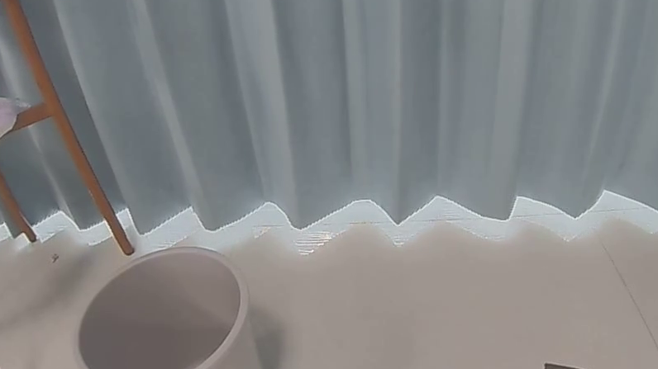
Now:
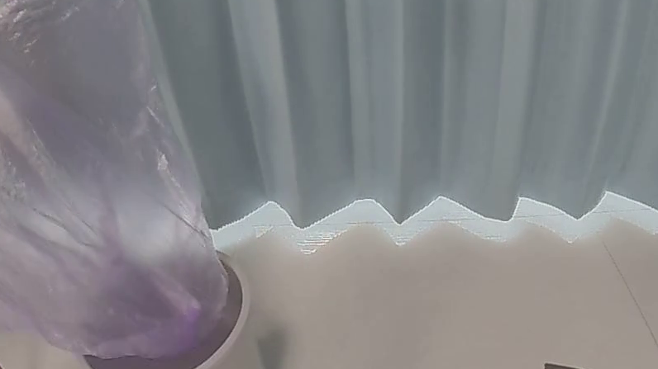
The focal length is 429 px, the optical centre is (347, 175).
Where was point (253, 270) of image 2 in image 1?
[250, 270]
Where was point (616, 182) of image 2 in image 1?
[614, 180]
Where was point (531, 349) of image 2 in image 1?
[530, 349]
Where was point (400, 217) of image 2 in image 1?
[398, 217]
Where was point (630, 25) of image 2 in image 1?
[626, 24]
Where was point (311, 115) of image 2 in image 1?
[308, 115]
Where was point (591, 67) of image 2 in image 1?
[588, 66]
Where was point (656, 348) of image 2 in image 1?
[654, 347]
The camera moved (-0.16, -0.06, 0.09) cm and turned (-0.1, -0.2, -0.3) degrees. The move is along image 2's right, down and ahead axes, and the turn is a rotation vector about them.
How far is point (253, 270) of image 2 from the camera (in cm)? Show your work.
Same point in image 1: (250, 270)
Lens distortion: small
Without the rotation = (250, 270) rotated by (0.1, 0.2, 0.3) degrees = (251, 269)
Shift in x = 251 − 253 = -2 px, too small to triangulate
Depth by eye ≈ 86.1 cm
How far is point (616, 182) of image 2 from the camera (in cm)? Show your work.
Same point in image 1: (614, 180)
Lens distortion: too large to triangulate
Depth by eye ≈ 84.9 cm
